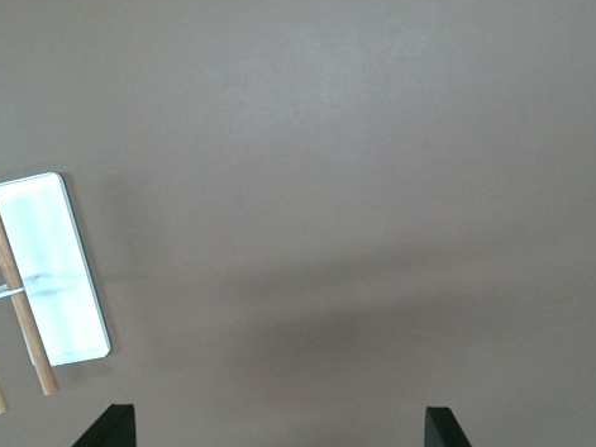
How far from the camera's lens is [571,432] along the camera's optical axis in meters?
0.605

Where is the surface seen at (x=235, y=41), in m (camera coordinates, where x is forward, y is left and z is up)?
(0.563, 0.070, 0.208)

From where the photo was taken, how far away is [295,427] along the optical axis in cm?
63.6

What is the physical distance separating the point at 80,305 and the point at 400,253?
0.408 meters

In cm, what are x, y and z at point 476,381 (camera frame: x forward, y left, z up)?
(60.5, -22.4, -19.9)

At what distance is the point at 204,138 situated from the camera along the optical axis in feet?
1.919

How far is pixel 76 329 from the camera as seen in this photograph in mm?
635

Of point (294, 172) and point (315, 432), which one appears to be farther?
point (315, 432)

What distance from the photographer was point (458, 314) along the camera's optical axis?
0.593 m

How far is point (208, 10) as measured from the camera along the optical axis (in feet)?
1.839

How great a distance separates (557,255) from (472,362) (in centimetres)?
16.6

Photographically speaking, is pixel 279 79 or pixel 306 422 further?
pixel 306 422

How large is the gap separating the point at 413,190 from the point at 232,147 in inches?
8.62

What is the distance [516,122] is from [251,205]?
1.057ft

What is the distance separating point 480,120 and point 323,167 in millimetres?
187

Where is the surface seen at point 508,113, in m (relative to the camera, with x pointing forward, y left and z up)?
(0.549, -0.239, 0.125)

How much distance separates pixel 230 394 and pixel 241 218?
0.232m

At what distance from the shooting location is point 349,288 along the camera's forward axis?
59.9 centimetres

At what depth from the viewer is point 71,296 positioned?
2.061 ft

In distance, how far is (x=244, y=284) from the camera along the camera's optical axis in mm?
610
